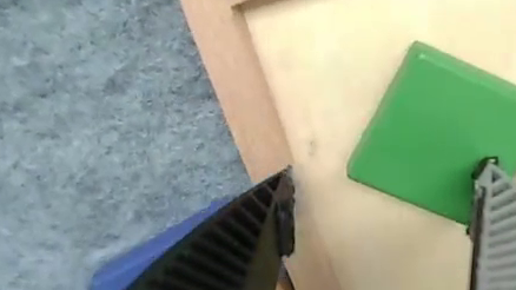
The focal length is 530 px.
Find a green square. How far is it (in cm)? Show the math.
Position in the image: (448, 125)
Opposite edges: (420, 207), (483, 71)
Apparent size = √((483 − 420)² + (207 − 71)²) = 150 px
Actual size ≈ 3.5 cm
Depth = focal length × actual size / apparent size = 530 × 3.5 / 150 = 12.4 cm
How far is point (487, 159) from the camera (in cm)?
11.7
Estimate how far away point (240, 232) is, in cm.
10.6
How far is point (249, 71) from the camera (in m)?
0.115
